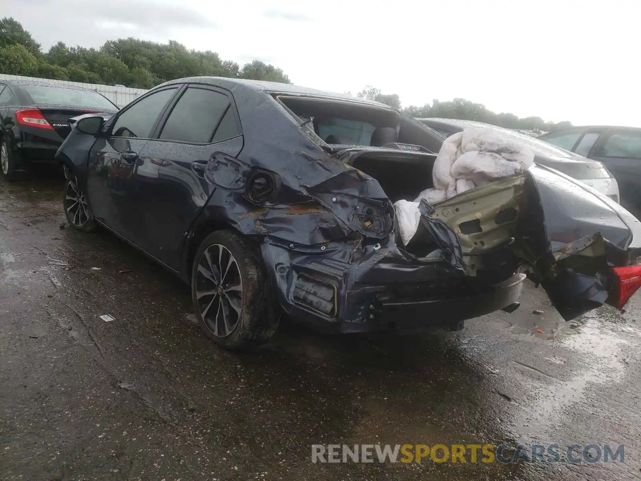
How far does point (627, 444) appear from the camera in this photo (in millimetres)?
2547

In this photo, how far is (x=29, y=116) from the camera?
683cm

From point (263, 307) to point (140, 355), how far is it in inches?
31.4

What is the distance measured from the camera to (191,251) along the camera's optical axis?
3311 millimetres

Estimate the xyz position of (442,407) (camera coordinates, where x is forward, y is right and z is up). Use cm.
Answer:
(273, 67, -91)

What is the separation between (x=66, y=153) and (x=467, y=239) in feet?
13.8

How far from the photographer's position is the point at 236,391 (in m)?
2.65

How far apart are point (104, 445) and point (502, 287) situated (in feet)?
7.15

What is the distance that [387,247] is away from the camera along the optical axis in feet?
8.05

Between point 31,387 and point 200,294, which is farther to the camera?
point 200,294

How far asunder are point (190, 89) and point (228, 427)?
96.0 inches

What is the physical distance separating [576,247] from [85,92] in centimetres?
827

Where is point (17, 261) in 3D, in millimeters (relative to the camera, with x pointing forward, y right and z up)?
(4211, -2557, -178)

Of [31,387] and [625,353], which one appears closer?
[31,387]

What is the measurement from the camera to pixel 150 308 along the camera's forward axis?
11.8 feet

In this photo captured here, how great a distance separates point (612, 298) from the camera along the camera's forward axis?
225 centimetres

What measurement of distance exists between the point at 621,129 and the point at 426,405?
678 cm

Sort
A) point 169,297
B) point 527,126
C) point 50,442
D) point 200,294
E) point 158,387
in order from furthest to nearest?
point 527,126 → point 169,297 → point 200,294 → point 158,387 → point 50,442

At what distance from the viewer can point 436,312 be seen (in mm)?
2594

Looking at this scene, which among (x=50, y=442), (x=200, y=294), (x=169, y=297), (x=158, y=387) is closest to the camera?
(x=50, y=442)

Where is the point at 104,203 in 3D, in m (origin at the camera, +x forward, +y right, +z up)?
(4.36, -1.89, 0.32)

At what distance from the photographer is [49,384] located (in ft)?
8.32

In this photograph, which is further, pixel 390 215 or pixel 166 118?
pixel 166 118
